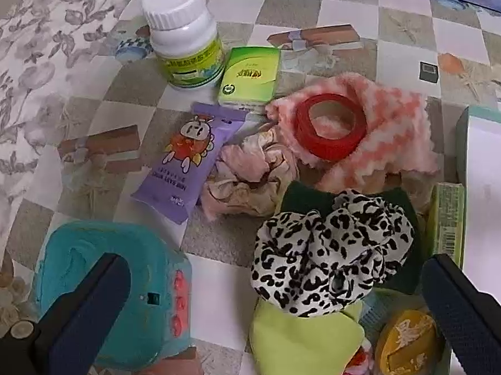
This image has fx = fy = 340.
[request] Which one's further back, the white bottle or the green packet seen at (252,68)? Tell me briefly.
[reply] The green packet is further.
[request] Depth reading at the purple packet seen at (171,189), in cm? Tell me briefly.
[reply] Roughly 25.1 cm.
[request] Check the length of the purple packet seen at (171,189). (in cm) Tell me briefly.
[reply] 10.1 cm end to end.
